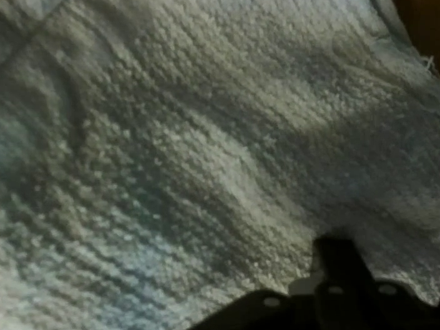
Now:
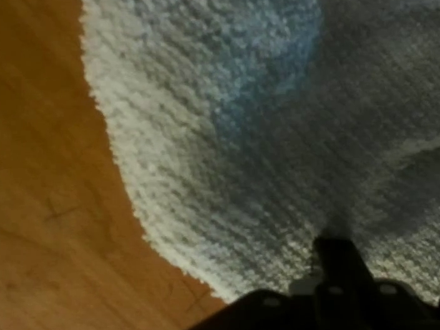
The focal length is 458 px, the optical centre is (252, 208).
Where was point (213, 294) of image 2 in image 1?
out of view
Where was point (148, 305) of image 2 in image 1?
out of view
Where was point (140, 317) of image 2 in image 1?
out of view
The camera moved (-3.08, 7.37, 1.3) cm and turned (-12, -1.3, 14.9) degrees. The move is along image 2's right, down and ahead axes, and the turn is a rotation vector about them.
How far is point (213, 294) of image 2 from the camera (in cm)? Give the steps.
In image 1: out of view, so can't triangulate
Estimated depth ~ 16.9 cm
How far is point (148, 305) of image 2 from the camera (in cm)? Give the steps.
In image 1: out of view, so can't triangulate
Estimated depth ~ 16.4 cm
